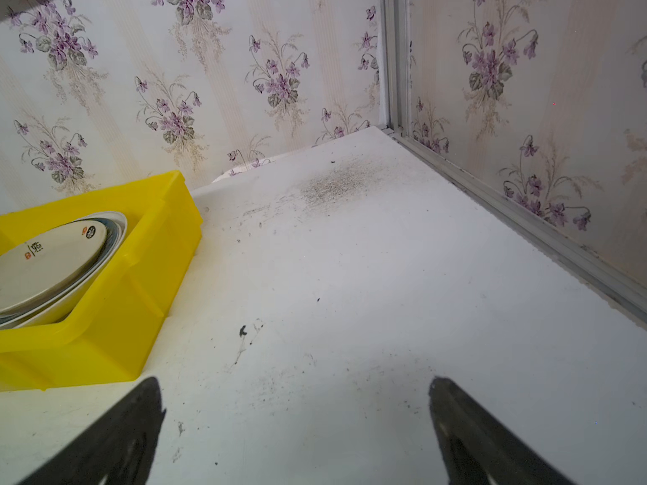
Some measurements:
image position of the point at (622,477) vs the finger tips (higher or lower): lower
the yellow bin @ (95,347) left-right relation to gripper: left
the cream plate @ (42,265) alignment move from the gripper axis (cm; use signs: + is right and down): -32.8, 11.9
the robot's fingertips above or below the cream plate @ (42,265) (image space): below
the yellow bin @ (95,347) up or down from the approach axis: down
